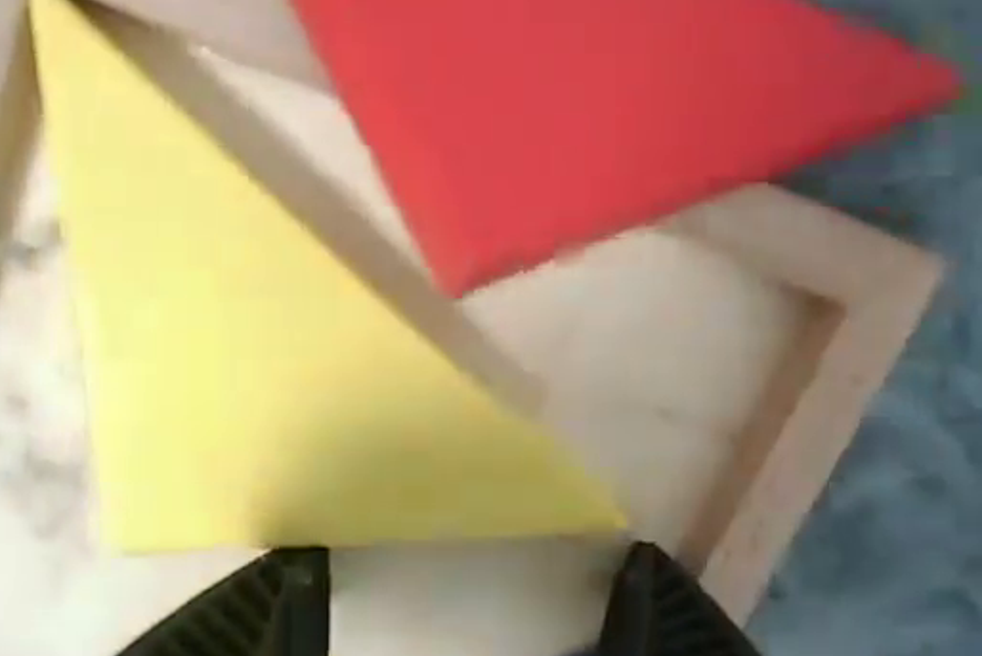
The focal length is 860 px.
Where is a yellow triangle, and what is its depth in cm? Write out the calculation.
Pixel: (239, 364)
Endpoints: (100, 507), (330, 254)
Apparent span = √((330 − 100)² + (507 − 254)²) = 342 px
Actual span ≈ 4.8 cm
Depth = focal length × actual span ÷ apparent span = 860 × 4.8 ÷ 342 = 12.1 cm
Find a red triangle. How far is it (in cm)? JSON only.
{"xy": [581, 96], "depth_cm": 10.0}
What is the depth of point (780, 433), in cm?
11.6
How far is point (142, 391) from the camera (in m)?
0.116
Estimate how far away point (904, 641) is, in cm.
13.0
